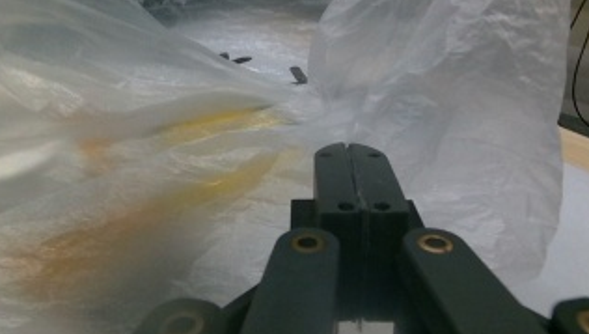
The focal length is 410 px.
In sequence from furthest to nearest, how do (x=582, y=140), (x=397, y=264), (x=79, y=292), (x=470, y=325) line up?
(x=582, y=140) → (x=79, y=292) → (x=397, y=264) → (x=470, y=325)

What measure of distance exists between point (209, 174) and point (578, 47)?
54.15 inches

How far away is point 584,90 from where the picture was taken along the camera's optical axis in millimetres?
1427

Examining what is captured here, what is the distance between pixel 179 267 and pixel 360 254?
0.169 metres

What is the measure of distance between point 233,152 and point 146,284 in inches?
3.90

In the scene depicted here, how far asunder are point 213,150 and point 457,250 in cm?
22.6

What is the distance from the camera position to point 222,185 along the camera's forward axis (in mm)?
262

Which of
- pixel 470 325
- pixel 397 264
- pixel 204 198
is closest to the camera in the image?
pixel 470 325

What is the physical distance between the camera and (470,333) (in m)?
0.050

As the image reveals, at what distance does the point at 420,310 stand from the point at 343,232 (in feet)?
0.073

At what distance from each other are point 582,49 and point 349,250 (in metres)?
1.468

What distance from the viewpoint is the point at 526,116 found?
131mm

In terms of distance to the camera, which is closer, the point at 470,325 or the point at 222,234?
the point at 470,325

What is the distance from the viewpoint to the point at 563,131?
372 millimetres

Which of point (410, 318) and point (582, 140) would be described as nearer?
point (410, 318)

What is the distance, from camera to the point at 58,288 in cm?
21.5

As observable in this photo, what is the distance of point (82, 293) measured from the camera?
213mm

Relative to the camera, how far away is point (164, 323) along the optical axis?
55 mm

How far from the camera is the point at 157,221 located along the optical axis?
9.54 inches

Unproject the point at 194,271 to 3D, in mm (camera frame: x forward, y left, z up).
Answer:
(225, 54, -57)

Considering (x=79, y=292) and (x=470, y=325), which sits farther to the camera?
(x=79, y=292)

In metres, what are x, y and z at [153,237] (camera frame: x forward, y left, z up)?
(0.236, 0.080, -0.040)

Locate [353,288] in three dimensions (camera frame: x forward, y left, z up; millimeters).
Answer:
(79, -12, -24)
